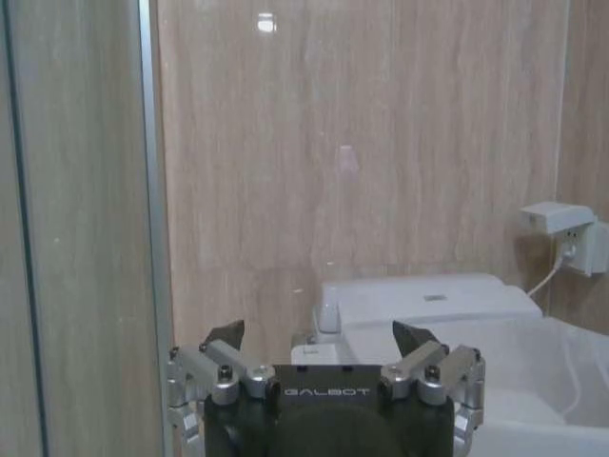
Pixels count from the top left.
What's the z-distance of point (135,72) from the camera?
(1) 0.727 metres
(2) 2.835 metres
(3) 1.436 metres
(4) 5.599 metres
1
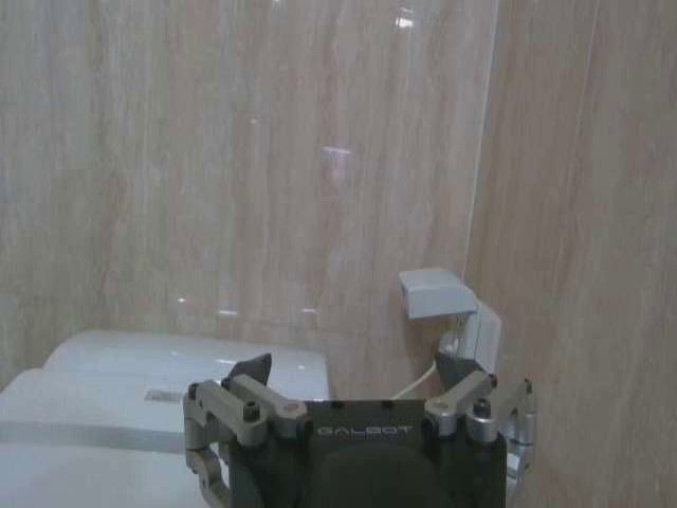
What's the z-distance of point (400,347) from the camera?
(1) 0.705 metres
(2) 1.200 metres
1
